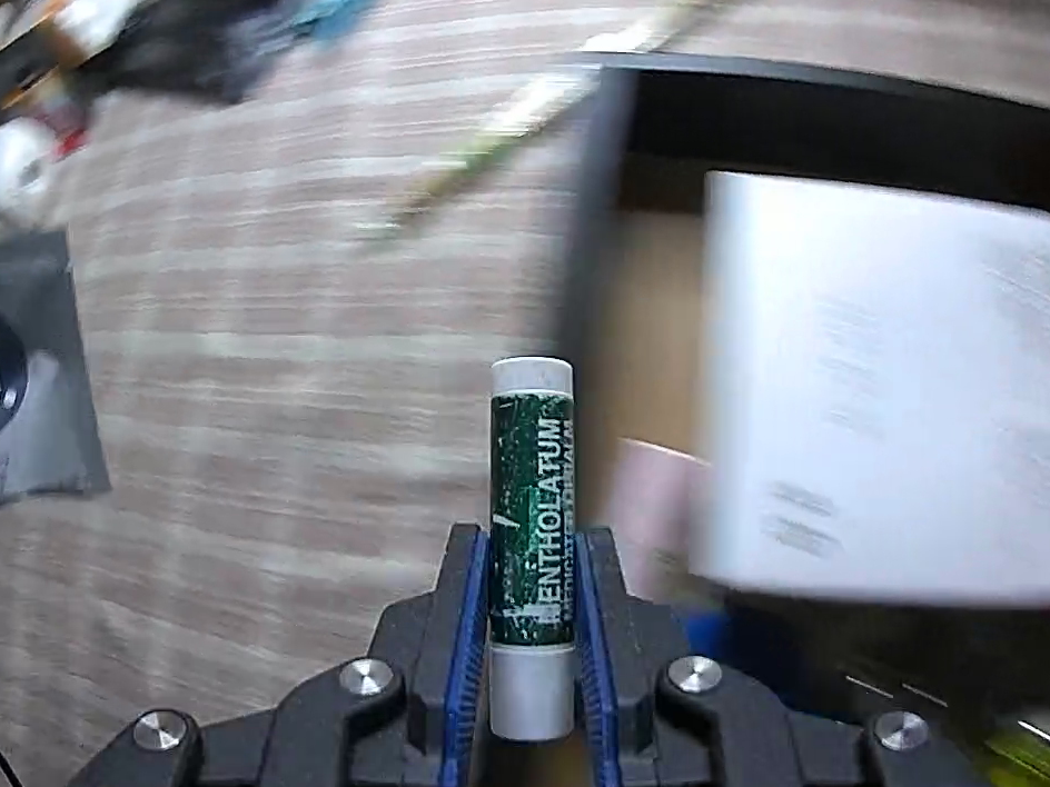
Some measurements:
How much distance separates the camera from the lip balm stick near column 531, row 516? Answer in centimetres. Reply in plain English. Along the camera's viewing axis, the lip balm stick near column 531, row 516 is 11.2 cm out.
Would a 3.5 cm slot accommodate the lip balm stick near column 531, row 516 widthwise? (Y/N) Y
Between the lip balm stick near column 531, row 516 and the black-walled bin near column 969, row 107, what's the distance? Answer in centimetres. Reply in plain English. Between the lip balm stick near column 531, row 516 and the black-walled bin near column 969, row 107, the distance is 18.6 cm.
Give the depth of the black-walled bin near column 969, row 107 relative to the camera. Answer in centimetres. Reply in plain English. The camera is separated from the black-walled bin near column 969, row 107 by 17.4 cm.
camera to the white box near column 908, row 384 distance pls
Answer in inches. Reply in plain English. From the viewpoint of this photo, the white box near column 908, row 384 is 6.2 in away.
